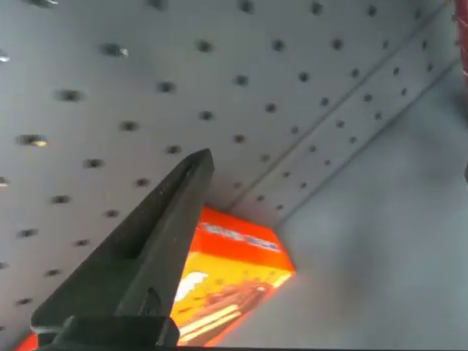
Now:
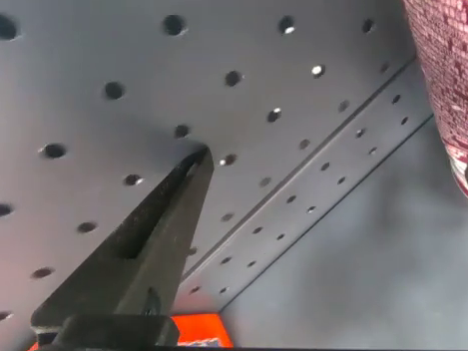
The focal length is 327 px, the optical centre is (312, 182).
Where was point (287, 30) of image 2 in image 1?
out of view
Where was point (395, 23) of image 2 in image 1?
out of view
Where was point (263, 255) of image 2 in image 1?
[289, 201]
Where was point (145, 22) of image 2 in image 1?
out of view
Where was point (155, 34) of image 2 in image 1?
out of view
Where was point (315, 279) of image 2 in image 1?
[331, 220]
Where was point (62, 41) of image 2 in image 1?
out of view
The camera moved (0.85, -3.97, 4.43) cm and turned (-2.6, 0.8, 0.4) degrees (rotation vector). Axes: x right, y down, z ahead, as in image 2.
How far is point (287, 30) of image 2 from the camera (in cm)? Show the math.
Match in image 1: out of view, so can't triangulate
Estimated depth ≈ 10.5 cm
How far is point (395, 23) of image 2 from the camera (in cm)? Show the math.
Match in image 1: out of view, so can't triangulate
Estimated depth ≈ 12.6 cm
